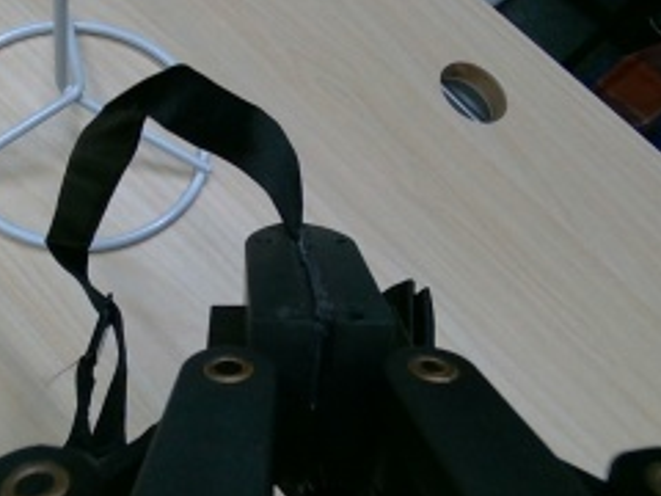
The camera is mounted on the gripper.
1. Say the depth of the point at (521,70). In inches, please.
17.3
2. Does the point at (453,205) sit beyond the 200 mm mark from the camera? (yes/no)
yes
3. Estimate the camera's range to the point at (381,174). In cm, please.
35.4
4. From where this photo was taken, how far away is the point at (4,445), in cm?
22.5
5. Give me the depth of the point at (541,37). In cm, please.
150.8
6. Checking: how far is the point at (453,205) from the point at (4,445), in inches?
10.5
